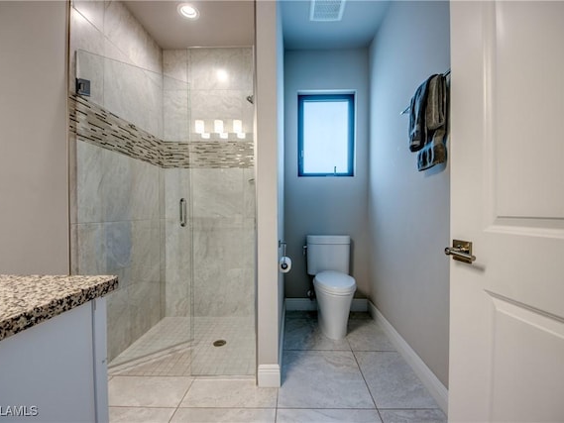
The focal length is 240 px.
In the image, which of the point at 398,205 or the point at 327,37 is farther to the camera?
the point at 327,37

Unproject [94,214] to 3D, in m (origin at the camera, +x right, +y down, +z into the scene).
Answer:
(-1.20, 0.02, 1.57)

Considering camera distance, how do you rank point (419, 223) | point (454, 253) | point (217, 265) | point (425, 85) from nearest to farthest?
point (454, 253), point (425, 85), point (419, 223), point (217, 265)

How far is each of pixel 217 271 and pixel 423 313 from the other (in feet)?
5.30

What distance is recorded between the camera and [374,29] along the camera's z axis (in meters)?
2.25

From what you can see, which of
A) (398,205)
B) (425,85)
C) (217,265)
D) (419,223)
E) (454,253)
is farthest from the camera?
(217,265)

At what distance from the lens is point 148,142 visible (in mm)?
2089

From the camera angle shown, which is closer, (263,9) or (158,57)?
(263,9)

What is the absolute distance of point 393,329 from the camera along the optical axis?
1.91m

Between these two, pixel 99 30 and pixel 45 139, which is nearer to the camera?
pixel 45 139

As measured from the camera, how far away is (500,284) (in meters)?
0.65

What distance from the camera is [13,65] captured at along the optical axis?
126 cm

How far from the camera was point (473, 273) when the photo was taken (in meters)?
0.74

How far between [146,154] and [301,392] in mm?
2112

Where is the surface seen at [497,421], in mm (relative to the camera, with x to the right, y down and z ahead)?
(608, 593, 666)

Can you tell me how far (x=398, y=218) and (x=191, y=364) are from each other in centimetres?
180

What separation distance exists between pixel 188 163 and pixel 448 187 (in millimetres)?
1953

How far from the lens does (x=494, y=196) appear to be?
0.66m

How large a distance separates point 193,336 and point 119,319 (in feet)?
1.78

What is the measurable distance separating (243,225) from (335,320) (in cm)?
110

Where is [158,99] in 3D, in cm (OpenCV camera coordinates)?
(-109, -99, 215)

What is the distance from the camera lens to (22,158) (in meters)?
1.30

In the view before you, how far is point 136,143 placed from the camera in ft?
6.46
